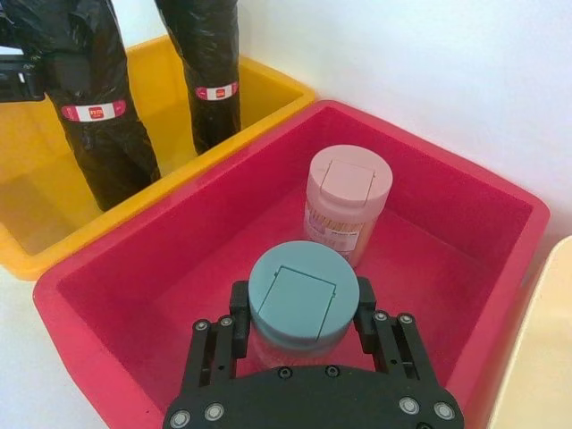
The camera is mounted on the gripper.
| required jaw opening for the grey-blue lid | 1.8 inches |
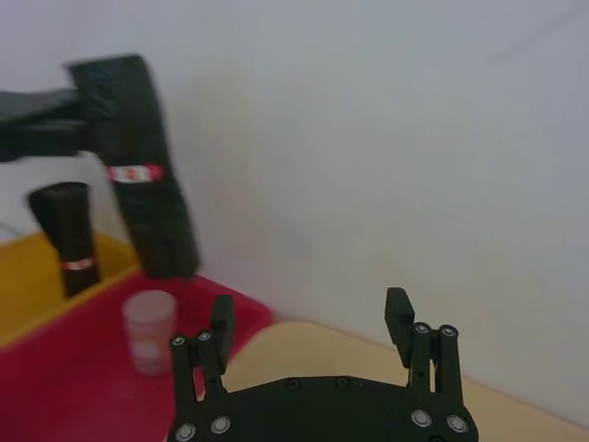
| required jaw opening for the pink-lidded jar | 1.8 inches |
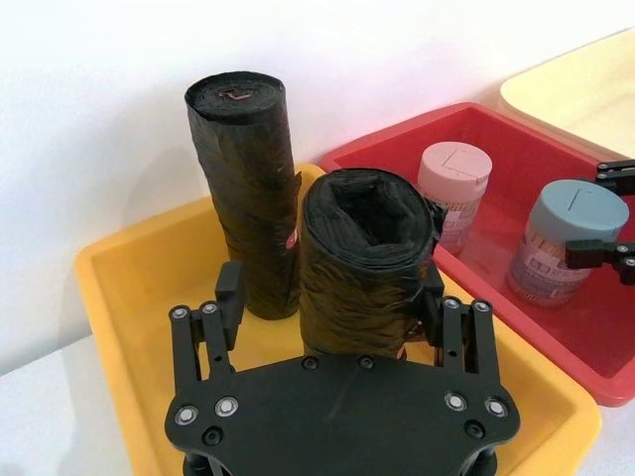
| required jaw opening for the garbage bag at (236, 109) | 1.9 inches |
